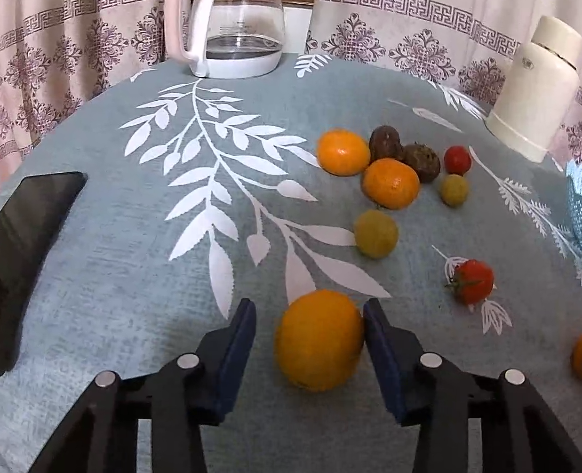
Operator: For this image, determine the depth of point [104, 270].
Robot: 13.9 centimeters
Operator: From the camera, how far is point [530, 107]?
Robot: 28.9 centimeters
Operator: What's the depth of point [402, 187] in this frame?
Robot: 18.2 centimeters
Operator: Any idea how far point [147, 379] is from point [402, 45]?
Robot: 65.5 centimeters
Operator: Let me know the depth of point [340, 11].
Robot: 41.6 centimeters
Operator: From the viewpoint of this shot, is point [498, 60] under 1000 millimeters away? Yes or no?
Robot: yes
